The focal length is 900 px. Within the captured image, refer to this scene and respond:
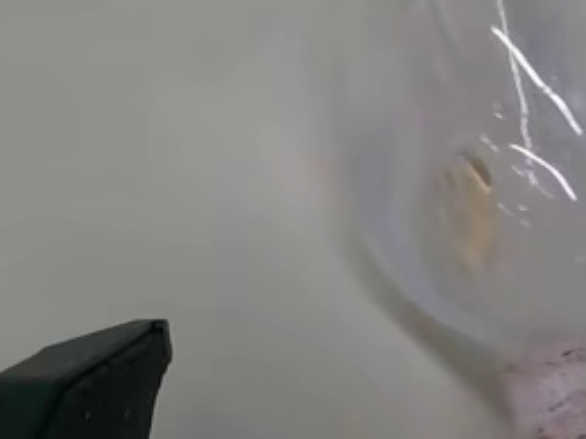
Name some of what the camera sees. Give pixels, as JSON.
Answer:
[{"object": "glass", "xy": [539, 150]}]

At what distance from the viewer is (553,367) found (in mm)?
156

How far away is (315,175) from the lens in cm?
19.3

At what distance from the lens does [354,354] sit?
0.578ft

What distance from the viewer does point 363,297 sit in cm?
18.3
